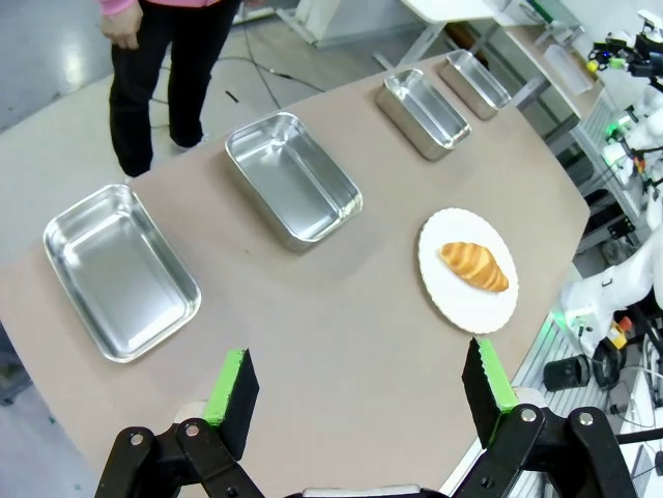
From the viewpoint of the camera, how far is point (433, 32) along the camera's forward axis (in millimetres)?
1212

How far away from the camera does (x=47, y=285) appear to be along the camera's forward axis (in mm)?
358

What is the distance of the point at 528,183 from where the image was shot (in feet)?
2.65

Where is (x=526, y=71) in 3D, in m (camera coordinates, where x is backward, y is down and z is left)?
(-2.758, -1.632, -1.739)

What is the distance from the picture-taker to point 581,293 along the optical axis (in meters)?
0.87

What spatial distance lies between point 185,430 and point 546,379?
974mm

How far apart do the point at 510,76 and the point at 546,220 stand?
285.9cm

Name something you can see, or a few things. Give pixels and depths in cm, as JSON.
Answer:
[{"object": "table", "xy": [342, 311], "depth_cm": 50.1}]

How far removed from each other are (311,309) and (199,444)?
1.313 feet

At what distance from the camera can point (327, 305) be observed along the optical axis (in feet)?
1.63

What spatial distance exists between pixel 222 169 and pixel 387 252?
27.4cm

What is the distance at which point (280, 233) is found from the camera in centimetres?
48.6

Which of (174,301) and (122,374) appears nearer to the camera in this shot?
(122,374)

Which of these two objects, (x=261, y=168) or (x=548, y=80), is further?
(x=548, y=80)

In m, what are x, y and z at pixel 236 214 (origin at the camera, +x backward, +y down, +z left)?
(-0.492, -0.054, 0.127)

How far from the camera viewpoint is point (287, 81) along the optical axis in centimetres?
183.8

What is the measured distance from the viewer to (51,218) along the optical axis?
1.16 m

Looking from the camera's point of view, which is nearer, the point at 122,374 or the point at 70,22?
the point at 122,374
